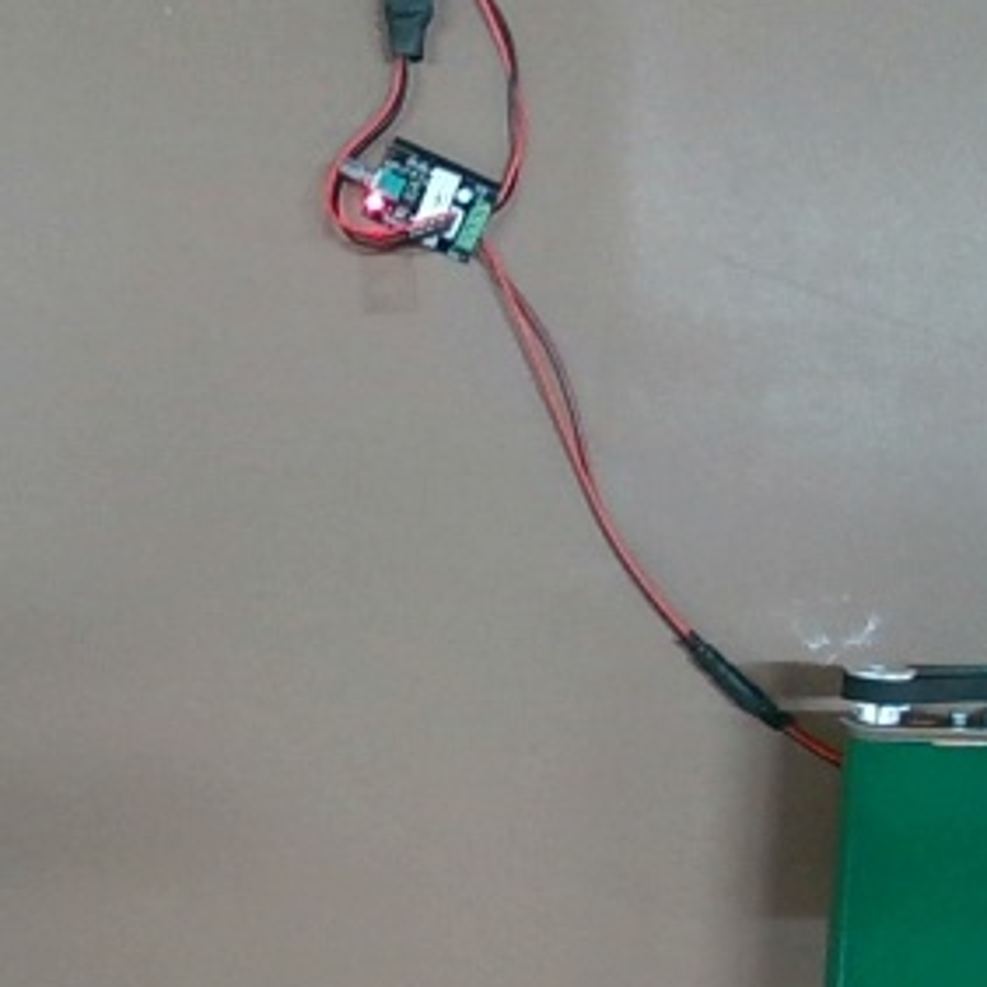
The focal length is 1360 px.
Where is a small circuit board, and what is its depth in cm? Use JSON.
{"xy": [421, 187], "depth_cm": 55.9}
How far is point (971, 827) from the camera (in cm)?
54.1
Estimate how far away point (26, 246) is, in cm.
56.9
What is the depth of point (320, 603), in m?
0.592
